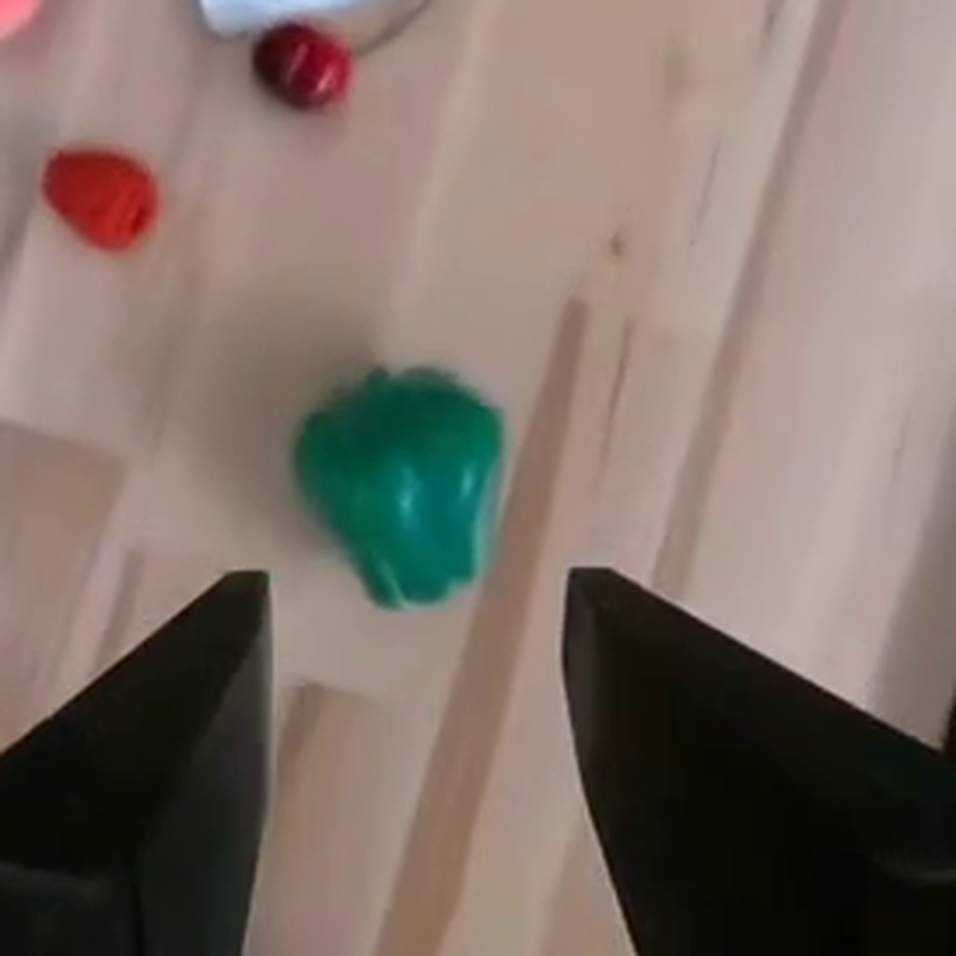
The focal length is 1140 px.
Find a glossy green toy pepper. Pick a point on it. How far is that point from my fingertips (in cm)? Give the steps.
Where the fingertips would meet: at (436, 615), depth ≈ 10.9 cm
Glossy green toy pepper: at (400, 442), depth ≈ 24.8 cm
Ahead = object depth - fingertip depth = 24.8 - 10.9 = 13.9 cm
Right of the fingertips ≈ 0.6 cm
Down from the fingertips ≈ -1.4 cm
Total distance = √(ahead² + right² + down²) = √(13.9² + 0.6² + (-1.4)²) = 14.0 cm
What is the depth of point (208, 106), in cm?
28.1
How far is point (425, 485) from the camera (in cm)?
24.9
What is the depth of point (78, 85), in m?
0.276
